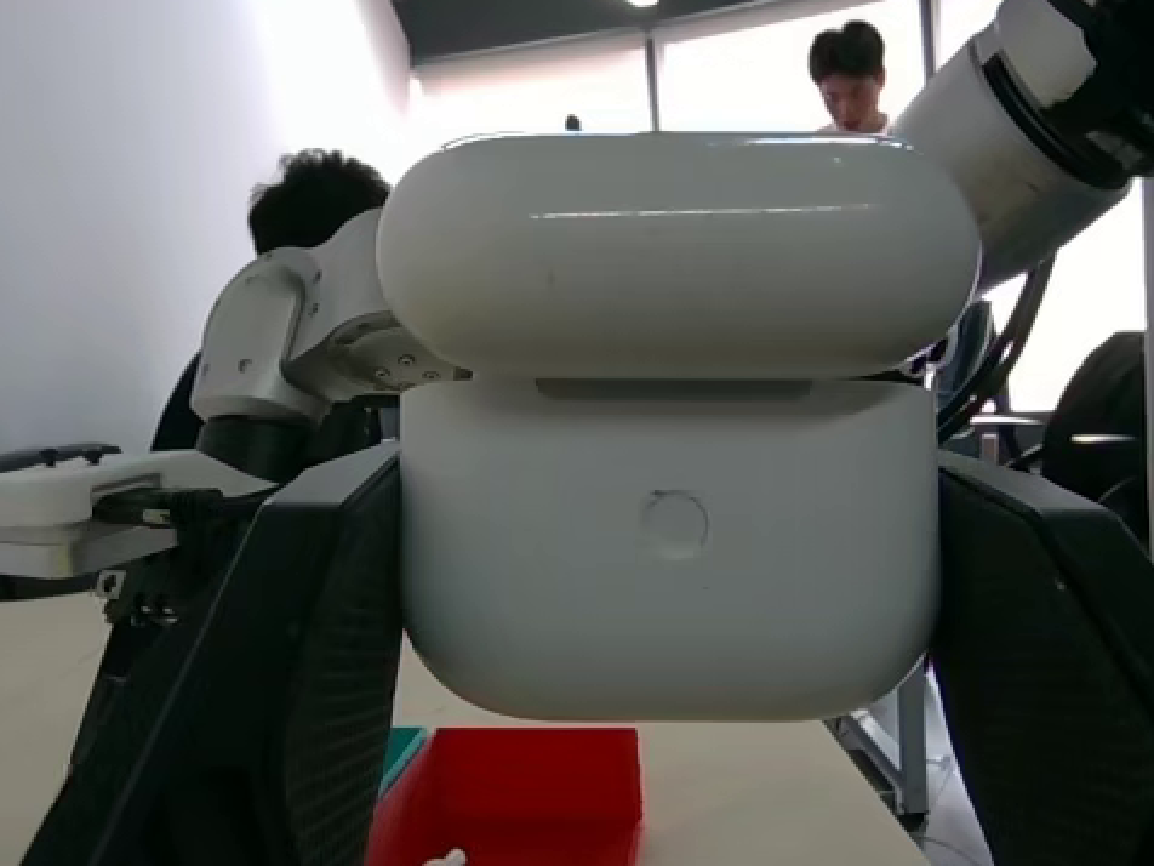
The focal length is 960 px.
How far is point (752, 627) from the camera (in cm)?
8.5
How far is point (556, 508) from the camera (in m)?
0.086
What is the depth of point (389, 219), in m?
0.082
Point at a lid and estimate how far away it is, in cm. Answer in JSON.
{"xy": [677, 253], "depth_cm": 7.7}
